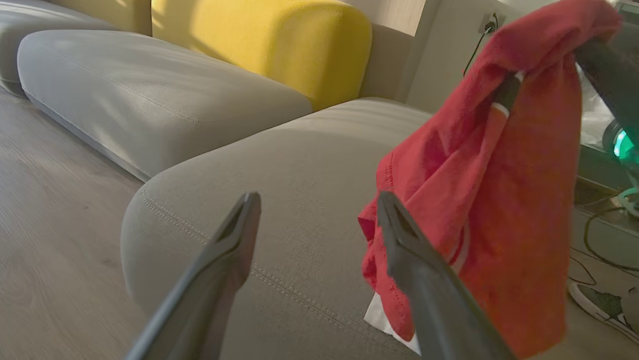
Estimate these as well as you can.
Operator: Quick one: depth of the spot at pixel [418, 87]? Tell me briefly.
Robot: The distance from the camera to the spot at pixel [418, 87] is 56.7 in.
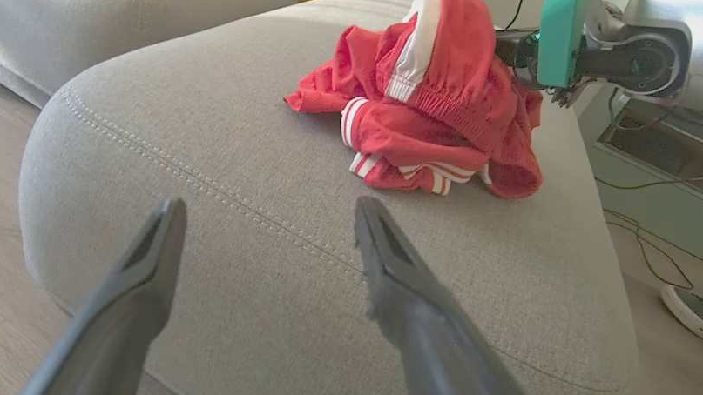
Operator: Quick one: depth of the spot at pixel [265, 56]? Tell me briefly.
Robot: The distance from the camera to the spot at pixel [265, 56] is 17.2 in.
